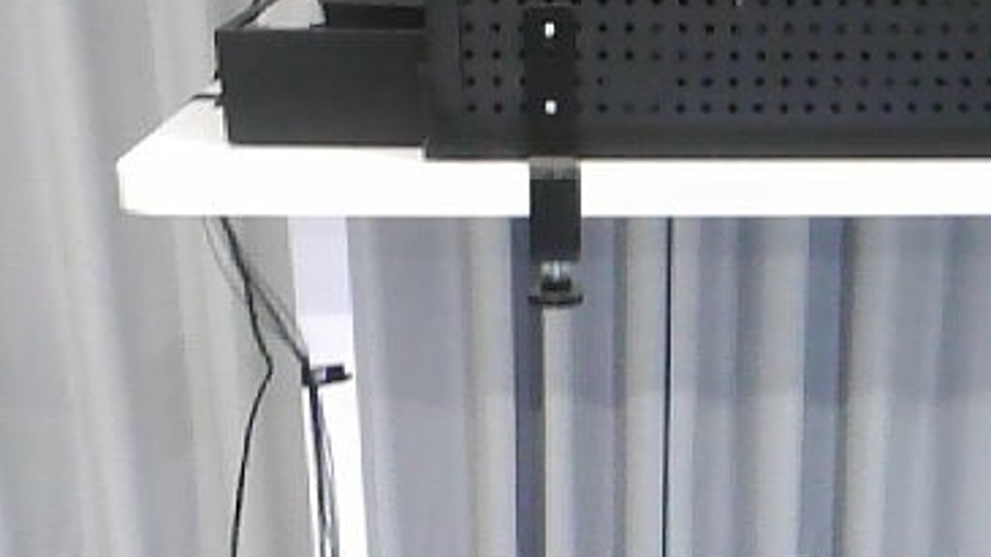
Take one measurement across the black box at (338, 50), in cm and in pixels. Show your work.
Physical size ≈ 12.4 cm
Opposite edges: (218, 50), (424, 50)
Size in the image = 424 − 218 = 206 px
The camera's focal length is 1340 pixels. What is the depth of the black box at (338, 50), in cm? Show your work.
Distance from the camera = focal length × physical size ÷ size in the image = 1340 × 12.4 ÷ 206 = 80.7 cm
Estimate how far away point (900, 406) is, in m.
1.635
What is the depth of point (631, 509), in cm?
164.2
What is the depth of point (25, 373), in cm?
160.3
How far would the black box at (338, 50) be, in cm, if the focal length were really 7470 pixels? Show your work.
Distance from the camera = focal length × physical size ÷ size in the image = 7470 × 12.4 ÷ 206 = 449.7 cm
